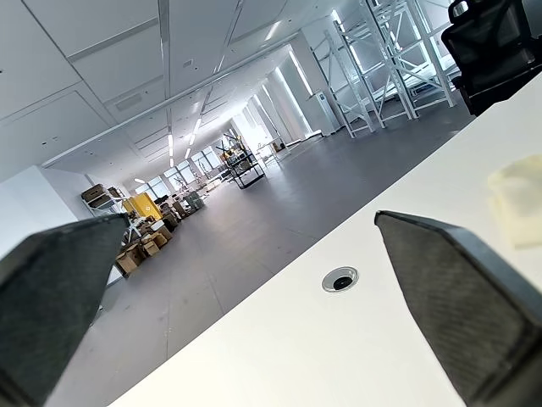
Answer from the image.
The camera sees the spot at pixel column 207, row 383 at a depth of 41 centimeters.
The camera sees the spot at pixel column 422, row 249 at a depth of 7 centimeters.
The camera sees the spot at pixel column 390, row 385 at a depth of 26 centimeters.
